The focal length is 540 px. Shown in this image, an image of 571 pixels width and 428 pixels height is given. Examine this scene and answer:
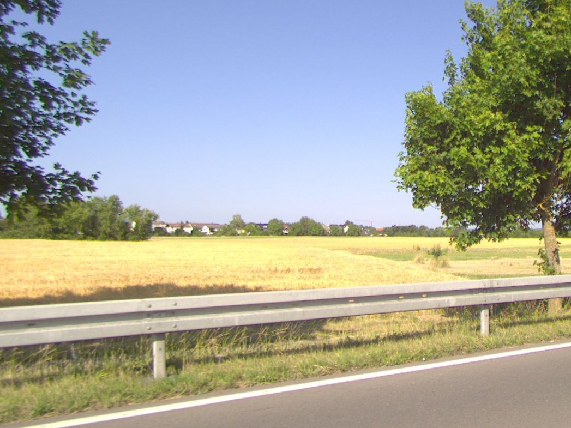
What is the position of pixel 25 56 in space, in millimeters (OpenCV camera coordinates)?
(-3290, -1959, 7608)

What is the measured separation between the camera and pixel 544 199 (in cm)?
1126

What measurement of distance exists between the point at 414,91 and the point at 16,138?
727 centimetres

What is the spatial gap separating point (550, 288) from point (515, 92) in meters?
4.15

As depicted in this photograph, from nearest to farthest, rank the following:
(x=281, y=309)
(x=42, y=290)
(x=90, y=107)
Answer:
(x=281, y=309)
(x=90, y=107)
(x=42, y=290)

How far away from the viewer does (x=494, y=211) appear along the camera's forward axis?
10.2 m

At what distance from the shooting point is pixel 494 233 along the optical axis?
10343 mm

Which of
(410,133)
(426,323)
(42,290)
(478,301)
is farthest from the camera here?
(42,290)

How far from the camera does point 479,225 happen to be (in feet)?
34.6

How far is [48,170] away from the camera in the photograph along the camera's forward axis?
30.4ft

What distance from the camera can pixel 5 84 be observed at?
25.8 feet

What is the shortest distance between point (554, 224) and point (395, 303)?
967cm

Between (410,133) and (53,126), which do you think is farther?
(410,133)

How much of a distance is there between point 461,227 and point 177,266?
19182 millimetres

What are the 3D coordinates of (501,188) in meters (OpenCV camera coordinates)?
(4.13, -0.47, 9.74)

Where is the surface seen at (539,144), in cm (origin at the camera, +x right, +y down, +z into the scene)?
(515, -135, 1024)

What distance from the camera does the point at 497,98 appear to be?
978 centimetres

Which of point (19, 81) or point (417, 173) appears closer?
point (19, 81)

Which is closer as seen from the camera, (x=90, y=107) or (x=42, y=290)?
(x=90, y=107)

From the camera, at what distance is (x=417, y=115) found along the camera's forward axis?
11055mm

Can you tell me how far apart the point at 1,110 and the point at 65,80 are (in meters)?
0.87

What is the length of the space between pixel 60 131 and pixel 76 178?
77 cm

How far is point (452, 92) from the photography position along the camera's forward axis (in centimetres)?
1023
